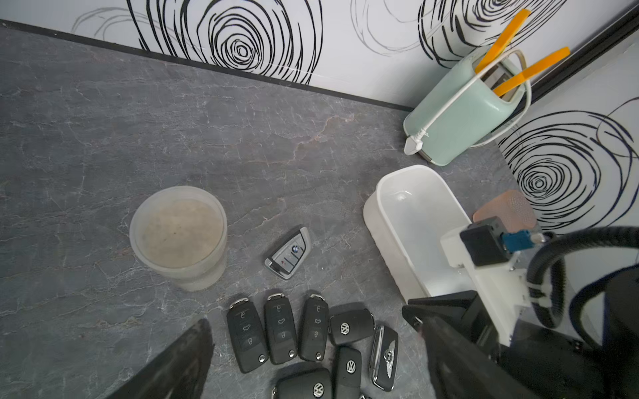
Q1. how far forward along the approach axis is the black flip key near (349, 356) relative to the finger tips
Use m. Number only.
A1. 0.104

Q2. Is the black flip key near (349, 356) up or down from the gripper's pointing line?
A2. down

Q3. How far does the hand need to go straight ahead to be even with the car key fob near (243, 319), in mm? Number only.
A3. 106

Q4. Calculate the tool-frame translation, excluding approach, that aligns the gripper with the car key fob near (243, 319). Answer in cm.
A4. left by 8.3, down by 13.6

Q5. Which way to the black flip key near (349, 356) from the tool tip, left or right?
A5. right

